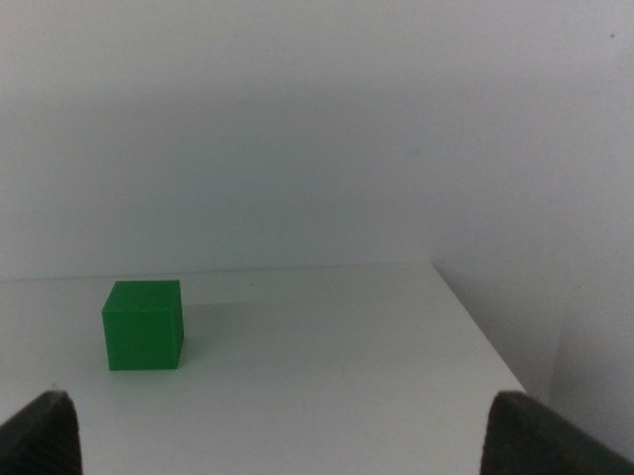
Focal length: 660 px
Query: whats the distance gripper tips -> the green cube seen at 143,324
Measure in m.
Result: Around 0.369 meters to the green cube seen at 143,324.
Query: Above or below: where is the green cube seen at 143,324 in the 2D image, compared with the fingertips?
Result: In the 2D image, the green cube seen at 143,324 is above the fingertips.
